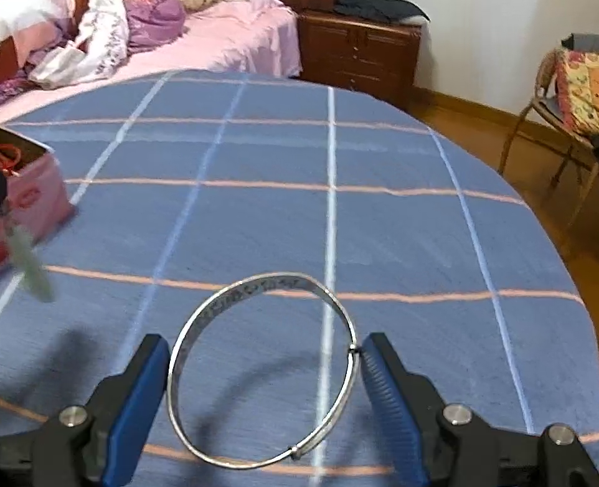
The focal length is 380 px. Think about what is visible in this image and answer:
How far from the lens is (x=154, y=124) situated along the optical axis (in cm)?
31.3

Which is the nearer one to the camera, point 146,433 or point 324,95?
point 146,433

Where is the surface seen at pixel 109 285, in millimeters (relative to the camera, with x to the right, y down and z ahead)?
(-102, 23, 188)

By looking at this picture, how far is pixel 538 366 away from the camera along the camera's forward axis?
0.153 m

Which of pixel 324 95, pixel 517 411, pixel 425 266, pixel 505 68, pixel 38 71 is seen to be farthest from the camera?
pixel 505 68

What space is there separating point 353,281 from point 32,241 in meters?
0.203

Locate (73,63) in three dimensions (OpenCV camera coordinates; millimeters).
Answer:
(-573, -471, 782)

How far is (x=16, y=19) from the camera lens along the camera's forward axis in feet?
2.136

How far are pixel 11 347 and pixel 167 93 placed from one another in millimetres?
292

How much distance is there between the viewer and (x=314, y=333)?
0.176 meters

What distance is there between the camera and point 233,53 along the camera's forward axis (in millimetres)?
1040

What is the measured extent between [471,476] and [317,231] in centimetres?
17.7

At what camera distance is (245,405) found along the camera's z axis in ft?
0.486

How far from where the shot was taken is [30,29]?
70.1 centimetres

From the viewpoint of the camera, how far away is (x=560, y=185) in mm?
1412

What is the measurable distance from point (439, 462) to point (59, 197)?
0.833 feet

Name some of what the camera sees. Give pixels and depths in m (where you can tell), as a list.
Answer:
- pink jewelry tin [42, 198]: 0.203 m
- pendant [31, 268]
- thin silver bangle [273, 277]

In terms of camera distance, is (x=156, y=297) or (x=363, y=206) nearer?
(x=156, y=297)
